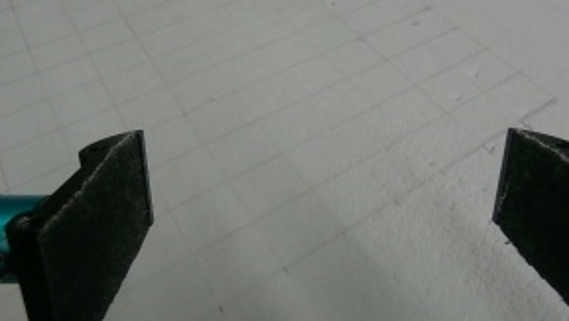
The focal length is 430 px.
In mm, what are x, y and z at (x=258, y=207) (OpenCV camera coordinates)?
(-9, 17, 156)

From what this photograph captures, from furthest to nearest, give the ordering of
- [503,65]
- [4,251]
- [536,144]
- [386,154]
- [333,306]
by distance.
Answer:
1. [503,65]
2. [386,154]
3. [333,306]
4. [536,144]
5. [4,251]

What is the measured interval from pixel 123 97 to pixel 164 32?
46 mm

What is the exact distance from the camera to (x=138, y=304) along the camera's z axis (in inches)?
5.33

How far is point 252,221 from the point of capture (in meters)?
0.153

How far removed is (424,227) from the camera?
15.3 centimetres

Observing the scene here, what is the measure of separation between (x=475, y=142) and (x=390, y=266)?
0.220 ft

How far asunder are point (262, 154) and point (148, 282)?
6.3cm

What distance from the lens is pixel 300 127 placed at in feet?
0.585

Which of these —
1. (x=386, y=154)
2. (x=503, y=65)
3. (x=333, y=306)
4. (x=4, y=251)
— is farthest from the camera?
(x=503, y=65)

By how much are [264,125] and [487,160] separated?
0.295 feet

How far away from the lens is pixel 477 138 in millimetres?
176

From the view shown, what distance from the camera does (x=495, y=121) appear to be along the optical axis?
0.596ft

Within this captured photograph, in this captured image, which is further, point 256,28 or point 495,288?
point 256,28

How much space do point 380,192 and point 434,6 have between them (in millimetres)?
123

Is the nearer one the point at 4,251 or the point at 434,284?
the point at 4,251

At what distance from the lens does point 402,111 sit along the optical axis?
18.4 cm

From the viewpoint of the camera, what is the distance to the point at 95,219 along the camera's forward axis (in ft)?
0.249

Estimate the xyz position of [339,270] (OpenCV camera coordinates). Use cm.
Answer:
(1.8, 3.6, 14.4)

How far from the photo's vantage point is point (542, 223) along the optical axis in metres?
0.087

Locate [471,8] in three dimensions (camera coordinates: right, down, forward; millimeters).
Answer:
(100, -81, 226)

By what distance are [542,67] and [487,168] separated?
7.2 cm

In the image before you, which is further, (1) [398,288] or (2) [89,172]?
(1) [398,288]
